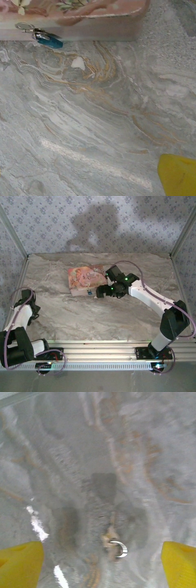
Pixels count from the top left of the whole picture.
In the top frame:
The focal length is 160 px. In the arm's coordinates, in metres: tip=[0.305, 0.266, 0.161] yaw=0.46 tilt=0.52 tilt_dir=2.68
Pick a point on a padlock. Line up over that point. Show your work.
Padlock: pixel (49, 41)
Going straight down, the gripper lands at: (111, 122)
Gap right in the picture ≈ -0.071 m
Gap up in the picture ≈ 0.109 m
Picture right, in the arm's axes = (cos(yaw), sin(yaw)) = (cos(0.46), sin(0.46)) = (0.896, 0.444)
Picture up, in the arm's axes = (-sin(yaw), cos(yaw)) = (-0.444, 0.896)
Move = gap right × picture right + gap up × picture up = -0.071 × (0.896, 0.444) + 0.109 × (-0.444, 0.896) = (-0.112, 0.066) m
New position = tip + move = (0.305, 0.266) + (-0.112, 0.066) = (0.193, 0.332) m
Length of the move = √((-0.112)² + 0.066²) = 0.130 m
Already lined up (within 0.02 m)? 0.130 ≥ 0.02, so no
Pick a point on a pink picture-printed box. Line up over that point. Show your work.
Pink picture-printed box: pixel (67, 16)
Going straight down, the gripper lands at: (111, 122)
Gap right in the picture ≈ -0.026 m
Gap up in the picture ≈ 0.111 m
Picture right, in the arm's axes = (cos(yaw), sin(yaw)) = (cos(0.46), sin(0.46)) = (0.896, 0.444)
Picture up, in the arm's axes = (-sin(yaw), cos(yaw)) = (-0.444, 0.896)
Move = gap right × picture right + gap up × picture up = -0.026 × (0.896, 0.444) + 0.111 × (-0.444, 0.896) = (-0.073, 0.088) m
New position = tip + move = (0.305, 0.266) + (-0.073, 0.088) = (0.232, 0.354) m
Length of the move = √((-0.073)² + 0.088²) = 0.114 m
Already lined up (within 0.02 m)? 0.114 ≥ 0.02, so no
